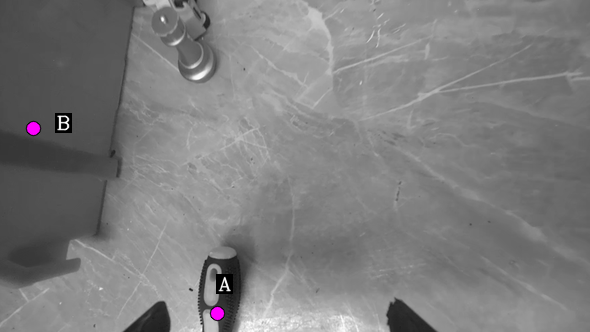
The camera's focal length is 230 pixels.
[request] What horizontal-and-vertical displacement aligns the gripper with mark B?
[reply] left: 13.3 centimeters / up: 5.8 centimeters
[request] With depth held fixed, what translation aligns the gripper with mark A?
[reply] left: 3.7 centimeters / down: 4.1 centimeters
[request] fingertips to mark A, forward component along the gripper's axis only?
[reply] about 2.9 centimeters
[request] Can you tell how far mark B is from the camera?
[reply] about 12.3 centimeters
